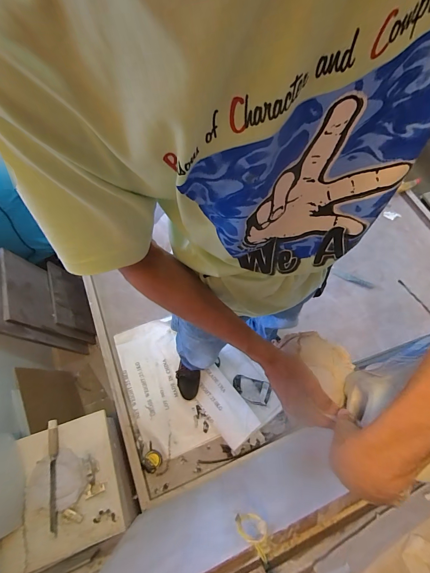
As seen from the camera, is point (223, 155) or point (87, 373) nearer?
point (223, 155)

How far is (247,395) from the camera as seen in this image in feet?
4.02

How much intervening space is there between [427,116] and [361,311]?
1389 millimetres

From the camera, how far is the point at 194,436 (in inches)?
45.90

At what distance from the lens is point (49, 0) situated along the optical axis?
0.471ft

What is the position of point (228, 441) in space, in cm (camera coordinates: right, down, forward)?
(5.4, 60.6, 113.2)

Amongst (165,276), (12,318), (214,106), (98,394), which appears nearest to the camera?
(214,106)

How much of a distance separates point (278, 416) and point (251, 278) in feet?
3.18

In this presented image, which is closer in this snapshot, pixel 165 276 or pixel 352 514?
pixel 165 276

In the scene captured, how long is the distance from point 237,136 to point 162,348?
1202mm

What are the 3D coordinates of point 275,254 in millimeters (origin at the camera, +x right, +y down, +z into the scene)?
(75, -39, 358)

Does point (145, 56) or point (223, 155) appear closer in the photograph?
point (145, 56)

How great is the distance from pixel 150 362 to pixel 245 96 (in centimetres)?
123.3

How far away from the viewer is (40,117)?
0.592 feet

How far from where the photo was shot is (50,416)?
1308mm

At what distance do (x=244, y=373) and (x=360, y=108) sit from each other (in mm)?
1189

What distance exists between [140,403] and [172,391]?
13.9 cm

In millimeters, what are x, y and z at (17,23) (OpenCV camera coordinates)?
(-101, -135, 148)

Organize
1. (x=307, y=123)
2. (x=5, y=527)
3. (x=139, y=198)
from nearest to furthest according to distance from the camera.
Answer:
(x=307, y=123) < (x=139, y=198) < (x=5, y=527)

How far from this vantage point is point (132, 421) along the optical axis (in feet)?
3.86

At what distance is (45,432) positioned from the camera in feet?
3.21

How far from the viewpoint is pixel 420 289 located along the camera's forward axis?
149.2 centimetres

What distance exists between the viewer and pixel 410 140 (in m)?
0.21
